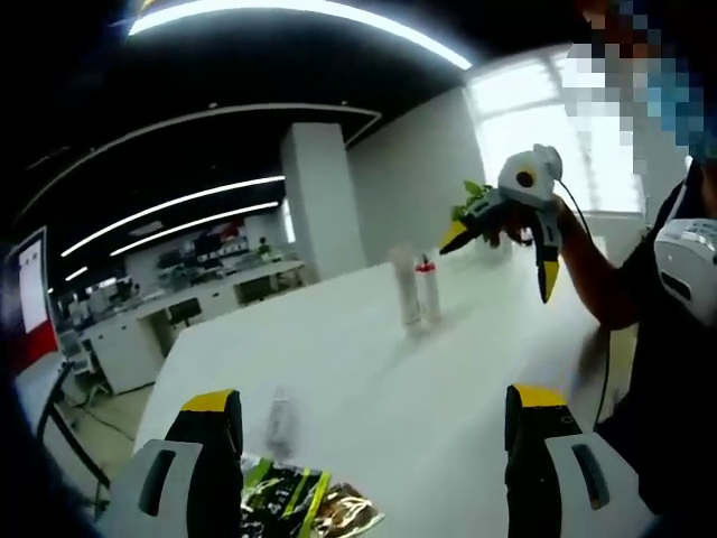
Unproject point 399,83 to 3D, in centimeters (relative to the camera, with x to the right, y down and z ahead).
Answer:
(36.9, -255.4, 222.4)

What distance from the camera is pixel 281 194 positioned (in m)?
5.227

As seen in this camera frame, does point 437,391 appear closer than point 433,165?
Yes

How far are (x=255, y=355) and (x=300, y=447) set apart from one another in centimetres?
33.2

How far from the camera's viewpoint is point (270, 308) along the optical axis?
2.937 ft

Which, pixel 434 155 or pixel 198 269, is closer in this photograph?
pixel 434 155

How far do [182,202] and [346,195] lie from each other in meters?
4.057

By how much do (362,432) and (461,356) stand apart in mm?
213

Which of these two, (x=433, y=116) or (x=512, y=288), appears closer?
(x=512, y=288)

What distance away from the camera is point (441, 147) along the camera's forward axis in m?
2.526

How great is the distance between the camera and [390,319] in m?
0.598

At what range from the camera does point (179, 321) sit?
2.463 m

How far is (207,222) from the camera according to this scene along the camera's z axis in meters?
4.397

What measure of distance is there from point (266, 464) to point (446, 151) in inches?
123.44

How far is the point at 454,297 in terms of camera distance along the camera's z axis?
0.661m

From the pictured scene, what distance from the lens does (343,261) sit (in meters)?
3.127

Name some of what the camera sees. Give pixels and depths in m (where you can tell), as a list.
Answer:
- white counter [448, 392]: 0.298 m
- small clear bottle [277, 420]
- green-and-gold sachet [303, 511]

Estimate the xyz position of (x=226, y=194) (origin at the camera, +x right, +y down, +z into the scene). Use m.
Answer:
(-3.345, -2.065, 4.519)
